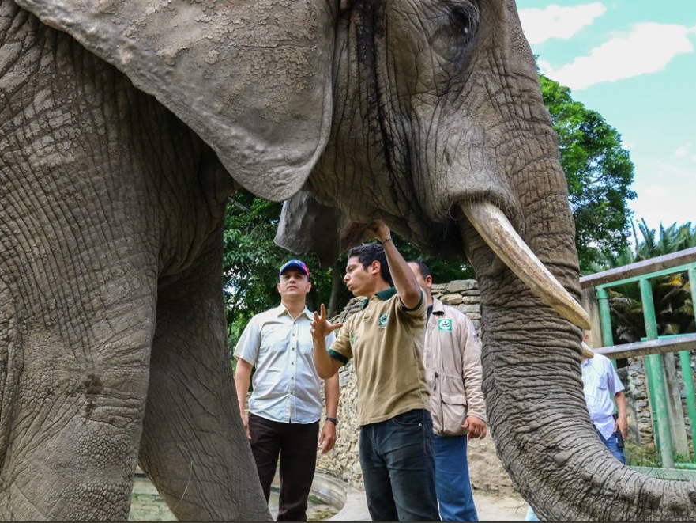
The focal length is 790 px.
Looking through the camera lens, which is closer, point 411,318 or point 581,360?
point 581,360

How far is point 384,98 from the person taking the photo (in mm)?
2670

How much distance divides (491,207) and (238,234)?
16004 millimetres

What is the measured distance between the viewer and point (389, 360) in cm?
457

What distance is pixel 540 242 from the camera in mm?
2629

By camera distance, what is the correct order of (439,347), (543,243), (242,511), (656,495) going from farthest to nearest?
(439,347) → (242,511) → (543,243) → (656,495)

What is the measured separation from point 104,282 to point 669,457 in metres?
4.94

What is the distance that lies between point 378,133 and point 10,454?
4.98ft

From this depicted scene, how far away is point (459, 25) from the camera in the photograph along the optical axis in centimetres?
265

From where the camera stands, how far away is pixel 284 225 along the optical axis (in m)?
3.51

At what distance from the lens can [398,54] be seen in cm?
264

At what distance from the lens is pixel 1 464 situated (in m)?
2.25

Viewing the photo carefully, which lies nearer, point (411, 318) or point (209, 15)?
point (209, 15)

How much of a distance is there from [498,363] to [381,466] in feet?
7.26

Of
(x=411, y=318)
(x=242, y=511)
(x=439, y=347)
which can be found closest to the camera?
(x=242, y=511)

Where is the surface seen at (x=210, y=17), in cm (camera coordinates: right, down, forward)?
(-39, -69, 223)

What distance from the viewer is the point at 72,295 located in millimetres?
2215

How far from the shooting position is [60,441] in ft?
7.06

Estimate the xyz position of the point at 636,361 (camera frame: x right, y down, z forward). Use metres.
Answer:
(5.00, 1.74, 13.83)

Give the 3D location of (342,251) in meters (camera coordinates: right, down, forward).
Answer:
(-0.02, -0.05, 3.52)

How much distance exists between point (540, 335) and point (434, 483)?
2.08m

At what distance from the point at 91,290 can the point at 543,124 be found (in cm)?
158

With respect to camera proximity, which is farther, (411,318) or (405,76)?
(411,318)
